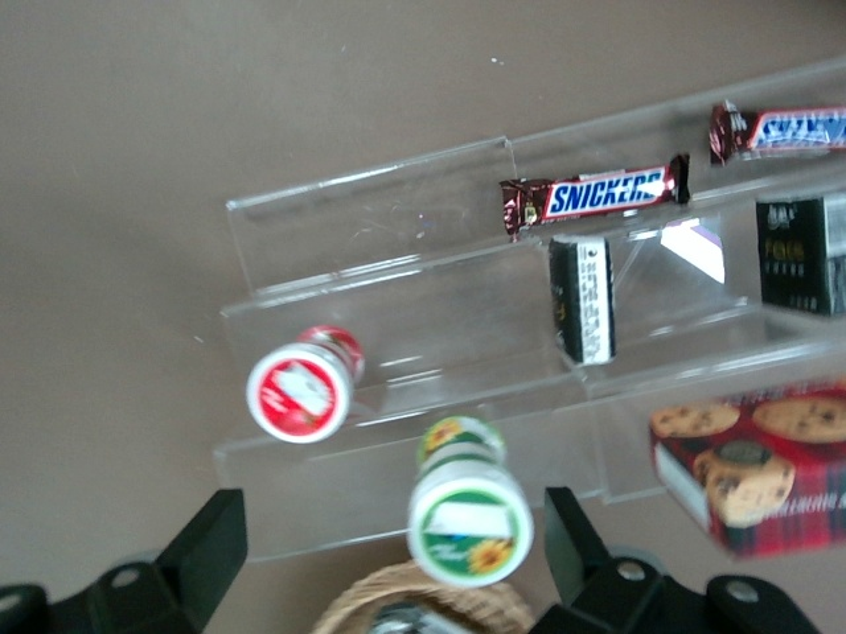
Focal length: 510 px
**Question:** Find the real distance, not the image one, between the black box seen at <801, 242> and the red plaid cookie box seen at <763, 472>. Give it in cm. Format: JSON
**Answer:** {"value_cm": 15.5}

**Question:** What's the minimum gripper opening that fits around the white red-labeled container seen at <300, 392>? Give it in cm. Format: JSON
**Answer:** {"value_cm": 5.3}

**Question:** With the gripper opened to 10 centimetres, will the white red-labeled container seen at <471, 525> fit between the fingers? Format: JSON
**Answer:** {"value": true}

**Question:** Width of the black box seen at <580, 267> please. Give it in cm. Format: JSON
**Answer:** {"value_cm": 3.6}

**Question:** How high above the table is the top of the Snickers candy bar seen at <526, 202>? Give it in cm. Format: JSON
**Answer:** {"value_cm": 5.1}

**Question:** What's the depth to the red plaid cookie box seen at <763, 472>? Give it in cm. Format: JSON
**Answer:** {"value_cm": 22.4}

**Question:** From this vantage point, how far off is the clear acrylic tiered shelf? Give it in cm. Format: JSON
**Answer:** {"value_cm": 43.8}

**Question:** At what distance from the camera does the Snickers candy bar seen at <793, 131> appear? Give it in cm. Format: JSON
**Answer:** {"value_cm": 36.8}

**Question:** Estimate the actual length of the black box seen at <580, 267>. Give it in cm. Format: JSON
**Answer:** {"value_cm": 7.6}

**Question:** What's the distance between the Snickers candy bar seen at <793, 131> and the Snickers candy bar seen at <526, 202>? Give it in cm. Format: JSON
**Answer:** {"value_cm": 19.9}

